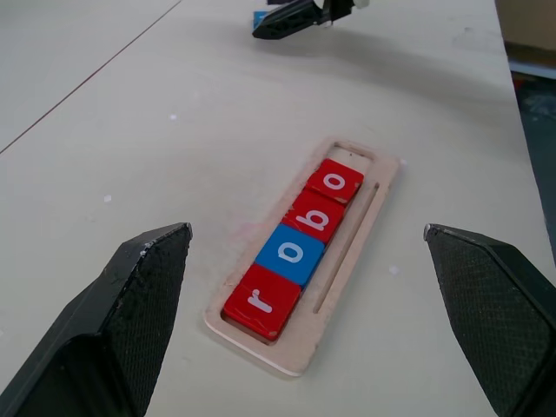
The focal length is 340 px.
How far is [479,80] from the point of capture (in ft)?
1.109

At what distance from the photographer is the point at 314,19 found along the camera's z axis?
1.122 ft

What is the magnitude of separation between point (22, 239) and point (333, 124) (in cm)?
22.9

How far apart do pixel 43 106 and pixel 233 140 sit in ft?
0.519

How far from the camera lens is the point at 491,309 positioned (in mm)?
71

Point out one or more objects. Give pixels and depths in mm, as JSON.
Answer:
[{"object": "wooden tray", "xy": [365, 217], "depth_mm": 220}]

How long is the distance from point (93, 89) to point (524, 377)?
0.334 metres

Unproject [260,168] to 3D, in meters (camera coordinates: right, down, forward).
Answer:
(-0.012, -0.029, 0.246)

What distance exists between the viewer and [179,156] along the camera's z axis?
0.248 meters

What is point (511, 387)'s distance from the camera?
65mm

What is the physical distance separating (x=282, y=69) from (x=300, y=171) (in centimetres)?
13.2

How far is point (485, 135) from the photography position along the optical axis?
0.285m

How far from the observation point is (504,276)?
0.067 metres

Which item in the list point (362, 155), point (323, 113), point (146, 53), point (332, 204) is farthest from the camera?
point (146, 53)

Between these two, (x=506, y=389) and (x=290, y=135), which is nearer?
(x=506, y=389)

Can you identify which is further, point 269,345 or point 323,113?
point 323,113

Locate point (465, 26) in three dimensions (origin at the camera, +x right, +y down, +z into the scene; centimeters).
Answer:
(22.8, -22.2, 40.7)

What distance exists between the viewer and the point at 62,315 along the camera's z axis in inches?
2.42
